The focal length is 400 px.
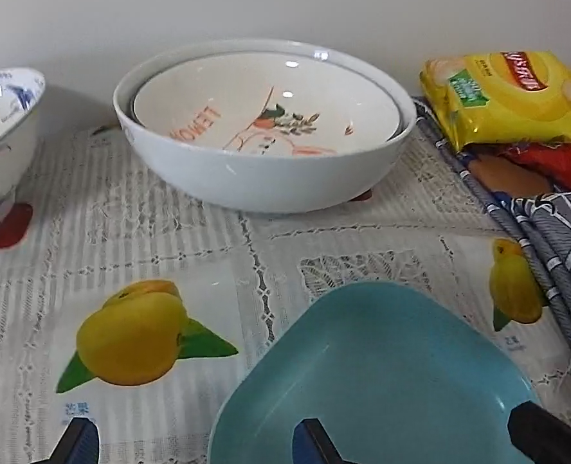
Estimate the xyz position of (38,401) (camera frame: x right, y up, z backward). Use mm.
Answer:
(-115, -77, -147)

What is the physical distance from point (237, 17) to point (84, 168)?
0.615ft

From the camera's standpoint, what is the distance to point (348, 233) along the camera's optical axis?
243 mm

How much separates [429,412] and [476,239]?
0.451 feet

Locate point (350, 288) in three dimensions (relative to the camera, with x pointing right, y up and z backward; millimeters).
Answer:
(31, -25, -184)

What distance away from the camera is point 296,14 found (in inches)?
12.95

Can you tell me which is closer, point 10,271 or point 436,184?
point 10,271

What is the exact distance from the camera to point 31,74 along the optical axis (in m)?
0.235

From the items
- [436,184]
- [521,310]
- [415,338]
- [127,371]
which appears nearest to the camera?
[127,371]

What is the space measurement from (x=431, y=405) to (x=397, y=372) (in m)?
0.024

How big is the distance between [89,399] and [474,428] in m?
0.188

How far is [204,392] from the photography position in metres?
0.166

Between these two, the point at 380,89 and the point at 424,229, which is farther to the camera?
the point at 380,89

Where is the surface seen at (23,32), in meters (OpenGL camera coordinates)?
(-0.202, 0.188, -0.254)

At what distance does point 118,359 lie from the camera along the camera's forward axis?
0.166m

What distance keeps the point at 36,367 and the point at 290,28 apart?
0.339 meters

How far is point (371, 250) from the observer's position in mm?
235

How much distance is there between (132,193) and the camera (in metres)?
0.261

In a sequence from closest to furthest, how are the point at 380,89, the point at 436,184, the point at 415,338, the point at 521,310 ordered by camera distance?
the point at 415,338 < the point at 521,310 < the point at 380,89 < the point at 436,184

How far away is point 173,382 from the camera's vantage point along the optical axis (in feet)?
0.546

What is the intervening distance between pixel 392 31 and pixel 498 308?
0.284 meters

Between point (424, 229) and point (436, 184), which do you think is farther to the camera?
point (436, 184)

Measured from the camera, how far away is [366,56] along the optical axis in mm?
375
